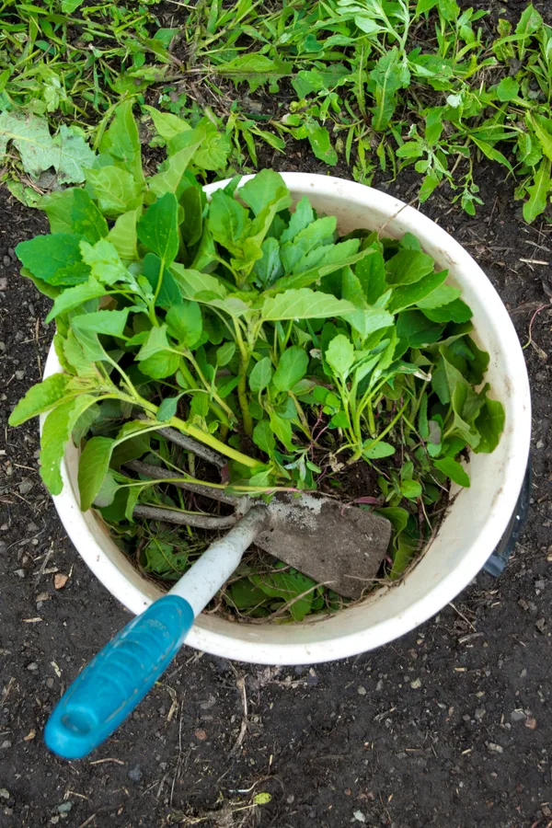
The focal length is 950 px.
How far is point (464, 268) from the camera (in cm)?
62.4
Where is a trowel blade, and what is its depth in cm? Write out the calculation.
Pixel: (327, 541)
Edge pixels: (270, 519), (381, 562)
Apparent span = √((381 − 270)² + (562 − 519)²) = 119 px
Actual span ≈ 8.4 cm
Distance from the camera = focal length × actual span / apparent span = 950 × 8.4 / 119 = 67.1 cm
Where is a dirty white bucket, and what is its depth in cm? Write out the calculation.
Pixel: (461, 519)
Edge pixels: (236, 659), (490, 283)
Apparent span = √((490 − 236)² + (659 − 283)²) = 454 px
Actual span ≈ 29.3 cm
Distance from the camera = focal length × actual span / apparent span = 950 × 29.3 / 454 = 61.3 cm
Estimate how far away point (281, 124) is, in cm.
82.4
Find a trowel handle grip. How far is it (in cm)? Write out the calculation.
Pixel: (118, 679)
Edge pixels: (53, 751), (184, 600)
Apparent span = √((184 − 53)² + (751 − 600)²) = 200 px
Actual span ≈ 9.7 cm
Distance from the camera = focal length × actual span / apparent span = 950 × 9.7 / 200 = 46.1 cm
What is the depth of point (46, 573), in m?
0.823
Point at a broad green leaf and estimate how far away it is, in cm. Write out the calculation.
Pixel: (59, 439)
Edge pixels: (44, 484), (81, 394)
Apparent span = √((81 − 44)² + (484 − 394)²) = 97 px
Actual span ≈ 5.5 cm
Distance from the camera = focal length × actual span / apparent span = 950 × 5.5 / 97 = 53.9 cm
